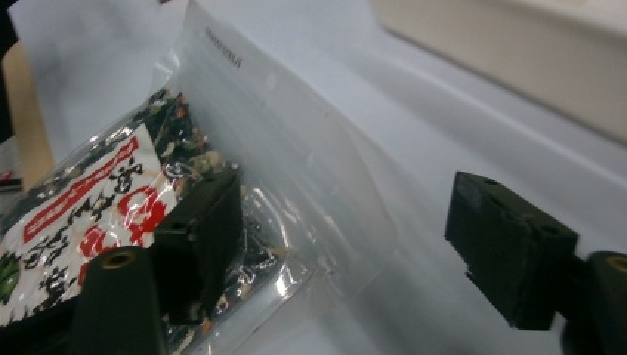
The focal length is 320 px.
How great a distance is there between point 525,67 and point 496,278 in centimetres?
8.2

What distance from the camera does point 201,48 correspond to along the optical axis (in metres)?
0.226

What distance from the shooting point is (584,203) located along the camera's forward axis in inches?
4.39

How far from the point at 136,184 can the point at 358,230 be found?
0.108 meters

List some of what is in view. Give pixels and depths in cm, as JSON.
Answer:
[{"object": "printed label", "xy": [82, 207], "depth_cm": 16.1}, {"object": "bag", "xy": [296, 185], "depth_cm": 15.2}]

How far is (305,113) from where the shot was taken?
169mm

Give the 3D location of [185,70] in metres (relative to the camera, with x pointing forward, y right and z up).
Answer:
(0.220, -0.087, 0.073)

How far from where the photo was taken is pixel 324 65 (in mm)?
180

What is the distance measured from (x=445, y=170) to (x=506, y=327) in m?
0.059

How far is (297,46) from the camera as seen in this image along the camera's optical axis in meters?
0.194

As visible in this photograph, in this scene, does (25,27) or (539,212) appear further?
(25,27)

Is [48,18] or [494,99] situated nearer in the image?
[494,99]

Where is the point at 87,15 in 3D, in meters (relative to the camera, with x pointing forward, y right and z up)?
(0.309, -0.218, 0.156)

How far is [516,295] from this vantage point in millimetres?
69

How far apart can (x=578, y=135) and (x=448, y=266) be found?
0.071 metres

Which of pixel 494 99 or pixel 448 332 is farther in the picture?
pixel 494 99

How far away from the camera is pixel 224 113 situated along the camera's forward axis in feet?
0.621

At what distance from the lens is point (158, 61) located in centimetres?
23.6
